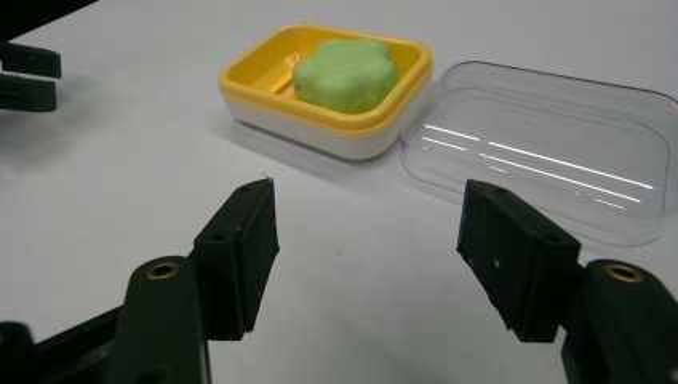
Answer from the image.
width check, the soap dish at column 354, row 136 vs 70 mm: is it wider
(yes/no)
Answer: yes
